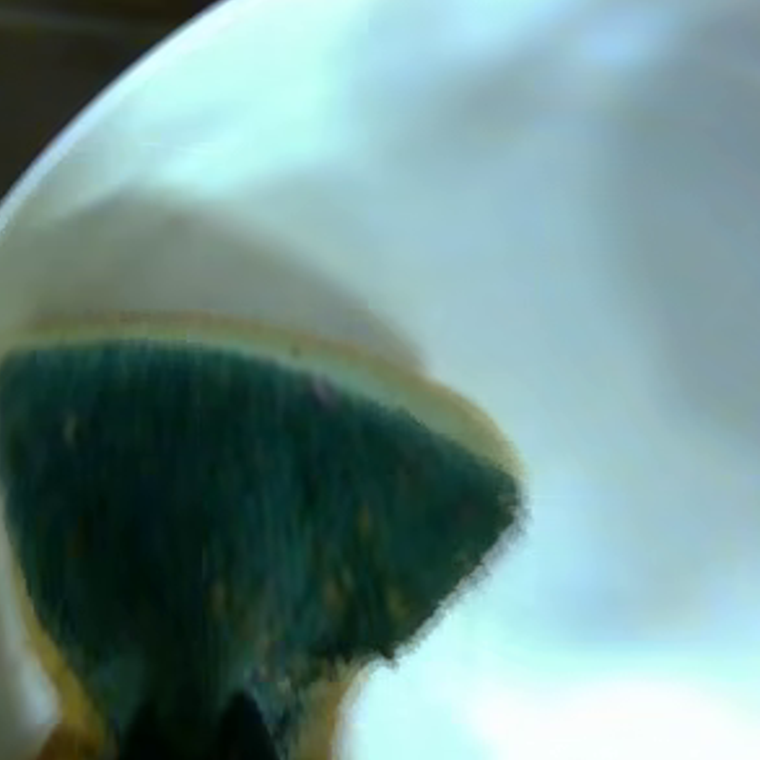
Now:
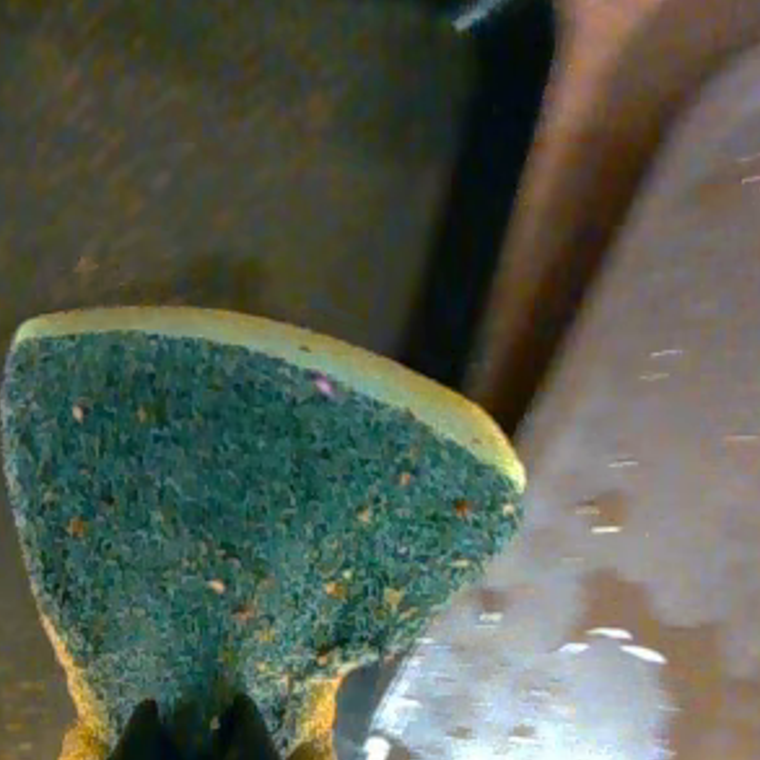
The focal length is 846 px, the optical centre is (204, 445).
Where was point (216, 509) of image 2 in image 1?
moved
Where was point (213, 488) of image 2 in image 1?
moved
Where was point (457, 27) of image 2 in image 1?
out of view
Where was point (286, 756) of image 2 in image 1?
on the gripper
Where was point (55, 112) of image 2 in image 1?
out of view
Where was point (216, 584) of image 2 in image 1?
moved
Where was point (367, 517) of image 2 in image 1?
moved
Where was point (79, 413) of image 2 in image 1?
moved
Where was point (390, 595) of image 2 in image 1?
moved
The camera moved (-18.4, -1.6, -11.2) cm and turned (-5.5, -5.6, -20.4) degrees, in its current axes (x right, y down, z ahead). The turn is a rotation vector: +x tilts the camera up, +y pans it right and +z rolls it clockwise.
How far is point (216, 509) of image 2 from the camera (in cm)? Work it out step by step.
In image 1: it moved, so can't triangulate
Estimated depth ≈ 9.1 cm
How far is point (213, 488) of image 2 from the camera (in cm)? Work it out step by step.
In image 1: it moved, so can't triangulate
Estimated depth ≈ 9.1 cm
